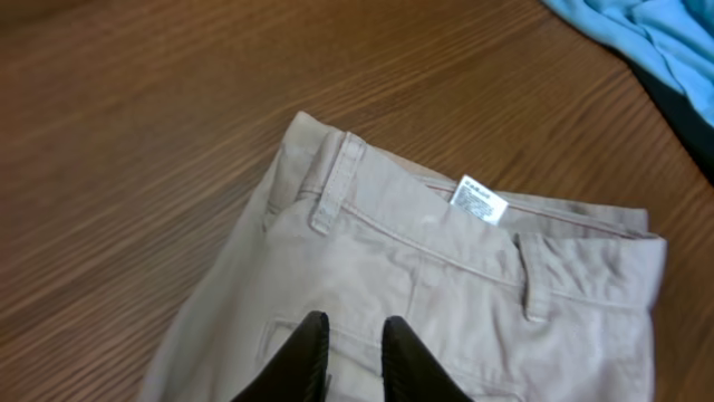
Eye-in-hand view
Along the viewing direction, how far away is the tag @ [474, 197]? about 0.238 m
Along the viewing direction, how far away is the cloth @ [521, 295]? about 0.208 m
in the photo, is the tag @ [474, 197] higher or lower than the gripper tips higher
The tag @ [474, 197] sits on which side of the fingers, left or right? right
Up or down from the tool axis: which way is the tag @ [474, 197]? down
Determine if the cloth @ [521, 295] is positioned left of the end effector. no
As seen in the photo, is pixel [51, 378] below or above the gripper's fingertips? below
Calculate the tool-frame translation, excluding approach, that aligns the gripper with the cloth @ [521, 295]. right by 0.095 m, then down by 0.068 m
